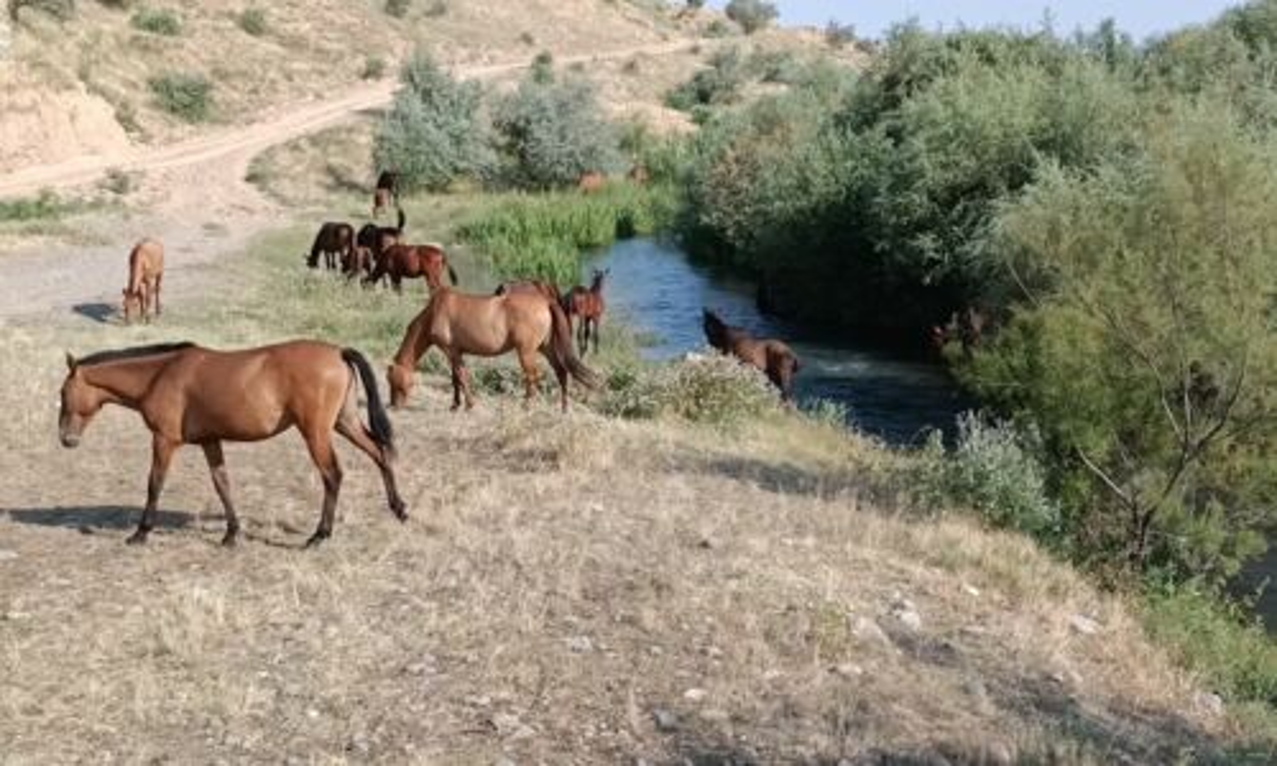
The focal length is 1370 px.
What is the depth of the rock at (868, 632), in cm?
821.9
